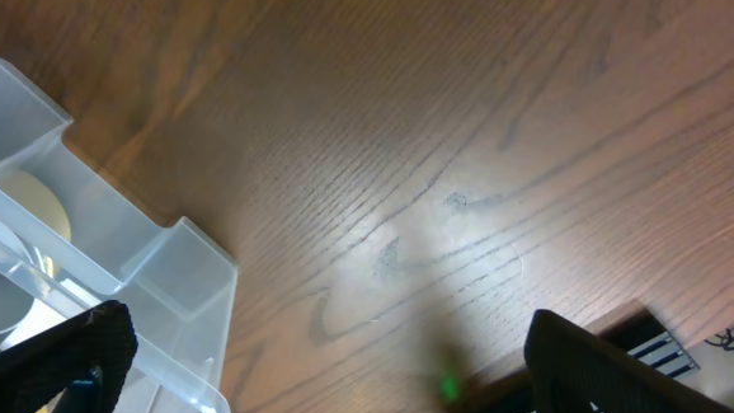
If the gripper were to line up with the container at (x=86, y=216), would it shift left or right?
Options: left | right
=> left
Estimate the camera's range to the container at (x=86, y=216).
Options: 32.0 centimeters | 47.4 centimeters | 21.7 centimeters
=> 32.0 centimeters
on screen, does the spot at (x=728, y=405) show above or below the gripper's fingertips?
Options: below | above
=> below
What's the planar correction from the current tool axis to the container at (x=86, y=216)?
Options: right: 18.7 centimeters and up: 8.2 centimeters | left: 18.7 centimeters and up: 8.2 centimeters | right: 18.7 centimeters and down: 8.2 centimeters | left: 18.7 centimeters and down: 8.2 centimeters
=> left: 18.7 centimeters and down: 8.2 centimeters
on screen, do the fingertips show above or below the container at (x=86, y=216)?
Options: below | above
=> below
